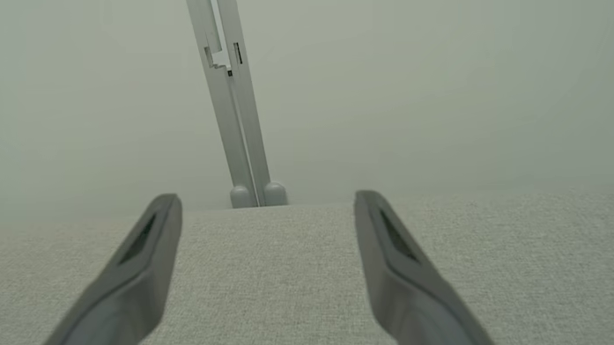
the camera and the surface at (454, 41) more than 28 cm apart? yes
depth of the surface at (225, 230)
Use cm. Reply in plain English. Its depth is about 43.7 cm.
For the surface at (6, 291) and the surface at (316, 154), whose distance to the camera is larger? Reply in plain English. I'd go with the surface at (316, 154).
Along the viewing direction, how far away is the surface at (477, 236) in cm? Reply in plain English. It's 37.7 cm away.
